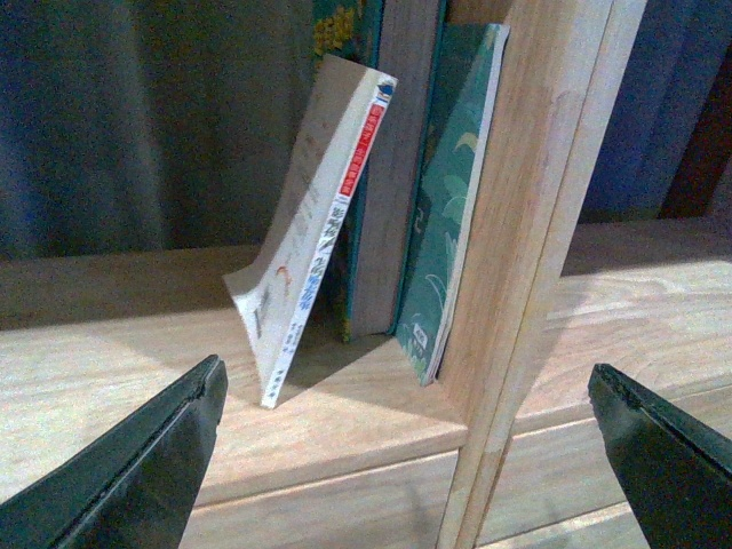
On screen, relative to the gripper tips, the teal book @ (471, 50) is higher.
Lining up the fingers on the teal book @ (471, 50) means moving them 4.6 centimetres to the right and 5.5 centimetres up.
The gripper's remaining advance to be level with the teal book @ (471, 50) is 18.6 centimetres.
